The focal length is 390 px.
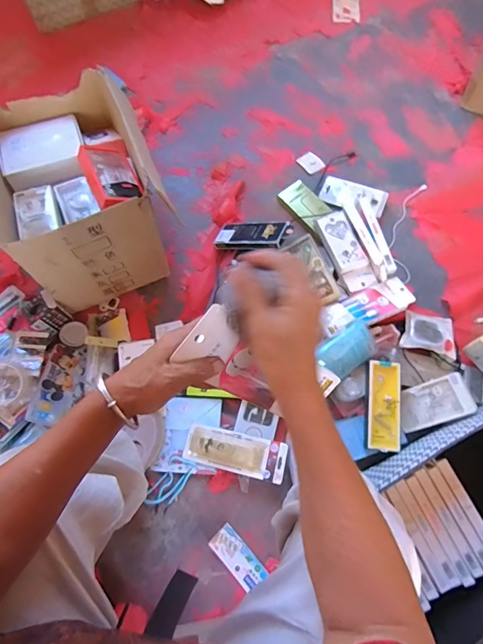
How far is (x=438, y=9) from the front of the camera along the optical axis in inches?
51.23

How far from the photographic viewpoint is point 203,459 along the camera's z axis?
2.562 feet

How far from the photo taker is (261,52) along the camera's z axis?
123.4 cm

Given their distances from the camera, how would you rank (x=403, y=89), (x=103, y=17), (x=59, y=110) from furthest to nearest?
(x=103, y=17), (x=403, y=89), (x=59, y=110)

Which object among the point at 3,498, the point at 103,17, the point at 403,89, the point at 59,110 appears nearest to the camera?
the point at 3,498

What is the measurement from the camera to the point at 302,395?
310 millimetres

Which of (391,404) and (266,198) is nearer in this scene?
(391,404)

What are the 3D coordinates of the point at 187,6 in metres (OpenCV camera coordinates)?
(-0.177, -1.017, 1.284)

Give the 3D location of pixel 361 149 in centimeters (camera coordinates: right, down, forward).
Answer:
(32.7, -46.9, 109.2)

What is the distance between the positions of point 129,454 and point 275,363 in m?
0.527

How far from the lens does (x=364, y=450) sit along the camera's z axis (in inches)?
30.47

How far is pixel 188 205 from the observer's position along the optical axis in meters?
1.016

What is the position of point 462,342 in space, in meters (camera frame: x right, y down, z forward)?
(0.505, 0.050, 0.905)

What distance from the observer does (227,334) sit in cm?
36.6

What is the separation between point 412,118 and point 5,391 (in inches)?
48.95

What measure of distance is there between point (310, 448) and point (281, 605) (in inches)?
6.69

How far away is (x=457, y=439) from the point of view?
0.657 meters

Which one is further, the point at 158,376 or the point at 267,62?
the point at 267,62

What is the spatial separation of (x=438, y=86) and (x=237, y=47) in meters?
0.614

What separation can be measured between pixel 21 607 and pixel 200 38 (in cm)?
144.7

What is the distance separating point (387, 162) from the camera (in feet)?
3.528

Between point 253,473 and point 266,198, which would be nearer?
point 253,473

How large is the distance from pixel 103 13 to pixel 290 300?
59.52 inches
